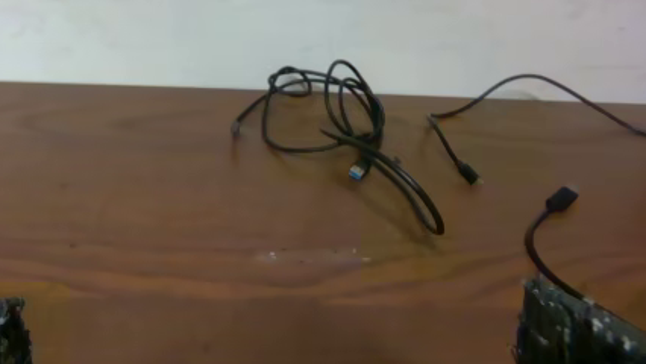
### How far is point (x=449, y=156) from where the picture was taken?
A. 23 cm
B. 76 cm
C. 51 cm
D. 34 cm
C

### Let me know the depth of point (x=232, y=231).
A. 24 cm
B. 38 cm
B

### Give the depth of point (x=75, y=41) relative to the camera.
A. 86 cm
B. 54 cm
B

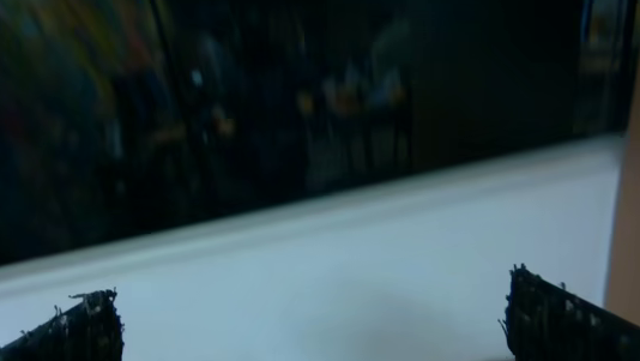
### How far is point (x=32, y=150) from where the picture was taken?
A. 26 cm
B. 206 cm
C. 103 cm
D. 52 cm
D

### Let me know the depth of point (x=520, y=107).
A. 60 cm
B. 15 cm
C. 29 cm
A

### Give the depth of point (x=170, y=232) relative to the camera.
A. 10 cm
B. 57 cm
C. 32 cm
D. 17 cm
B

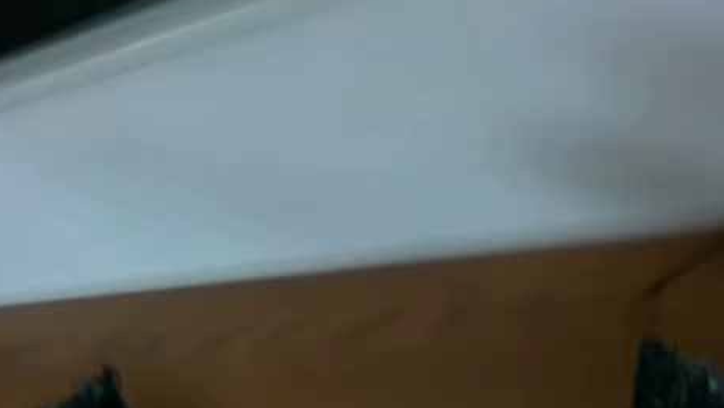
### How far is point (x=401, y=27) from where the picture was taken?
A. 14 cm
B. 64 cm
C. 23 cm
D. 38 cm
D

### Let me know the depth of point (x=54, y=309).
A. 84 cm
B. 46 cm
A

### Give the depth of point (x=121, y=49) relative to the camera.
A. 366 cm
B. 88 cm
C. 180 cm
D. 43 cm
D

